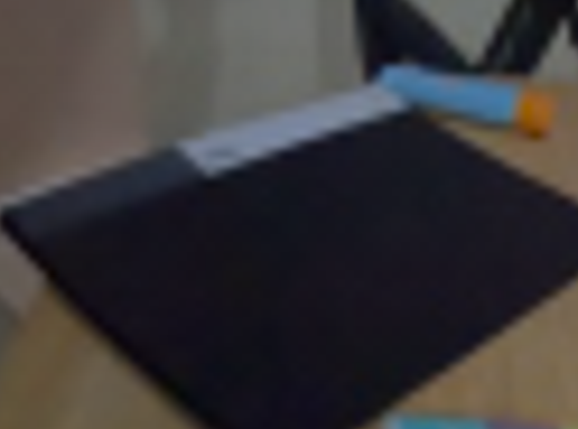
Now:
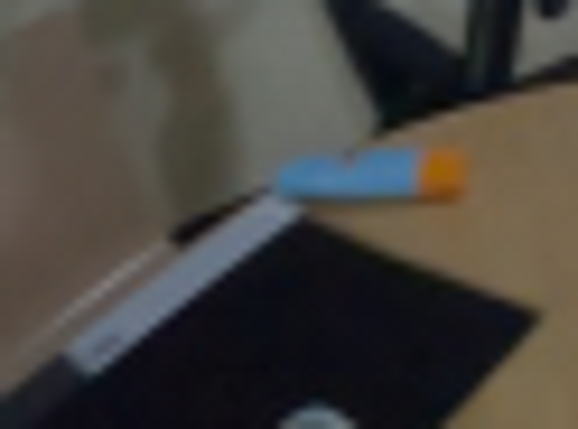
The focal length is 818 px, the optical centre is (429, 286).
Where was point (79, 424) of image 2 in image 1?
[195, 210]
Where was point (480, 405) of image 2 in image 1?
out of view
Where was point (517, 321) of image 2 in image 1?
out of view
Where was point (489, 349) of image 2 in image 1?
out of view
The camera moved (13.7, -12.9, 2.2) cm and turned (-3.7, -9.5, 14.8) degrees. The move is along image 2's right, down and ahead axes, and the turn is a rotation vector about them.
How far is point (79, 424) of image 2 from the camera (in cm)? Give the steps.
In image 1: (195, 210)
Lens distortion: too large to triangulate
Depth: about 44.6 cm
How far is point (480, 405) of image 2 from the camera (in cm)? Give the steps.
In image 1: out of view, so can't triangulate
Depth: about 43.4 cm
